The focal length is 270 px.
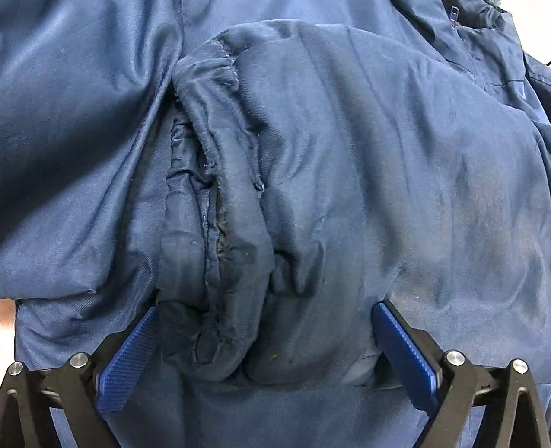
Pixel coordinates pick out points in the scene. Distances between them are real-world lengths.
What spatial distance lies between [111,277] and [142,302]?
17 millimetres

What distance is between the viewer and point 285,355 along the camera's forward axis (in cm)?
9.0

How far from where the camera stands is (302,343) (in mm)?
91

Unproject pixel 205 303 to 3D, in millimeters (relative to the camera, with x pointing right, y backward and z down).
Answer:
(-26, -94, 30)

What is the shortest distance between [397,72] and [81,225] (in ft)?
0.557

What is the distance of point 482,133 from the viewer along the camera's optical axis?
0.121 metres

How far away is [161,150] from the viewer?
0.347 ft

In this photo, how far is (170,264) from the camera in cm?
9.1

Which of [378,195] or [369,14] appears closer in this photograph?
[378,195]

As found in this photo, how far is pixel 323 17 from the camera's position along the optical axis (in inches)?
5.52

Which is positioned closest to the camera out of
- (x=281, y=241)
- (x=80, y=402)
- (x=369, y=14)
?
(x=80, y=402)

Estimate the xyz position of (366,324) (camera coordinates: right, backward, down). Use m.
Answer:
(0.038, -0.101, 0.041)

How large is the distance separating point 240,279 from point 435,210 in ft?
0.317

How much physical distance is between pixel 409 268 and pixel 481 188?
0.230 feet

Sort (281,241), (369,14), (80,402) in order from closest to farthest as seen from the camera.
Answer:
(80,402)
(281,241)
(369,14)

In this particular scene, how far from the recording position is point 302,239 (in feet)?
0.297

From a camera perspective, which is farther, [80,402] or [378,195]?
[378,195]

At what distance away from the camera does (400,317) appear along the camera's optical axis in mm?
90

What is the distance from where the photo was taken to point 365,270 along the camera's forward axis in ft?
0.339

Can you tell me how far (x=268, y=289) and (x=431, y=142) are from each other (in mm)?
109

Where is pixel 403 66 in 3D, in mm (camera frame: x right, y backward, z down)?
(71, -117, -87)

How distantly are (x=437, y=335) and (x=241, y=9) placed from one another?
215mm

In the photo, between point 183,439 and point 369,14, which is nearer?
point 183,439
